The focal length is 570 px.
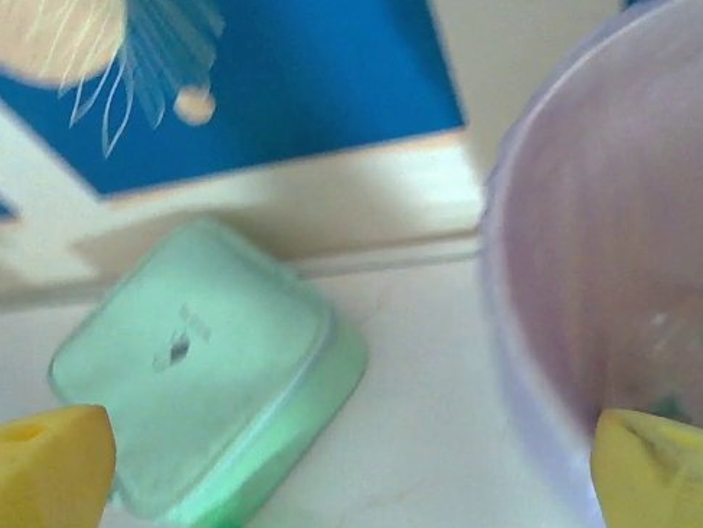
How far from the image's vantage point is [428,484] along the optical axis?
1.504 ft

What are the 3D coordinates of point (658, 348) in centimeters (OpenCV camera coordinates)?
(20.5, 5.6, 38.1)

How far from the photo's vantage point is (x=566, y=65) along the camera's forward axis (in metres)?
0.24

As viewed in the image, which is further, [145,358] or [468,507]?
[145,358]

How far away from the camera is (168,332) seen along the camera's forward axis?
53.4cm

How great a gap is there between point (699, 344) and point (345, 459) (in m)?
0.29

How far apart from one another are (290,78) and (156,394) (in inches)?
11.57

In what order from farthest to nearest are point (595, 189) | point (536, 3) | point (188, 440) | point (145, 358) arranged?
point (145, 358) > point (188, 440) > point (536, 3) > point (595, 189)

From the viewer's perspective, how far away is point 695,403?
37.4 centimetres

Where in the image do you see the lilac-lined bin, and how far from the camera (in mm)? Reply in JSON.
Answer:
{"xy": [581, 247], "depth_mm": 288}

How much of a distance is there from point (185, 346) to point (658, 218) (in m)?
0.39

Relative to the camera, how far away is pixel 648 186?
299mm

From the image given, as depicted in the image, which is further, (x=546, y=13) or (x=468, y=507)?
(x=468, y=507)

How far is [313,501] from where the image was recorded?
48.4 cm

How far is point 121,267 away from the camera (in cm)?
74.5

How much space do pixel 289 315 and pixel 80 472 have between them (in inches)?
15.82

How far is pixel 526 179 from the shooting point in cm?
22.6

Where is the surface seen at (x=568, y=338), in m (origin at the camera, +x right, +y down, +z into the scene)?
(0.115, 0.039, 0.303)

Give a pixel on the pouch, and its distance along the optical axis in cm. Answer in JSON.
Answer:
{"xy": [205, 371], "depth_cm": 49.0}
